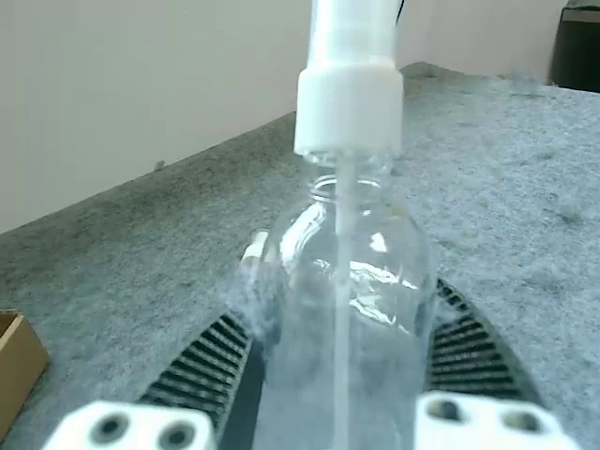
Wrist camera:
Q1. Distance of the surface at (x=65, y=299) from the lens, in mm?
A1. In camera coordinates, the surface at (x=65, y=299) has a depth of 325 millimeters.

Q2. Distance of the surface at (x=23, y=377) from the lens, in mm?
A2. In camera coordinates, the surface at (x=23, y=377) has a depth of 250 millimeters.

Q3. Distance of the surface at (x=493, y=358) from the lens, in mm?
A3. In camera coordinates, the surface at (x=493, y=358) has a depth of 87 millimeters.

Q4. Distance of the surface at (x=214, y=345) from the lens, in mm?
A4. In camera coordinates, the surface at (x=214, y=345) has a depth of 97 millimeters.

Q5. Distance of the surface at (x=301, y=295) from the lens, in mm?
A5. In camera coordinates, the surface at (x=301, y=295) has a depth of 94 millimeters.

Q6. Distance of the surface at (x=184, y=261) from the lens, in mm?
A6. In camera coordinates, the surface at (x=184, y=261) has a depth of 347 millimeters.

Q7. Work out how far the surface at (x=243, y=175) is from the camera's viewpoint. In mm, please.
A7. The z-distance from the camera to the surface at (x=243, y=175) is 454 millimeters.

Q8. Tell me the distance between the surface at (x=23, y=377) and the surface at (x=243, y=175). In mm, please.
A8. From the surface at (x=23, y=377) to the surface at (x=243, y=175) it is 270 millimeters.

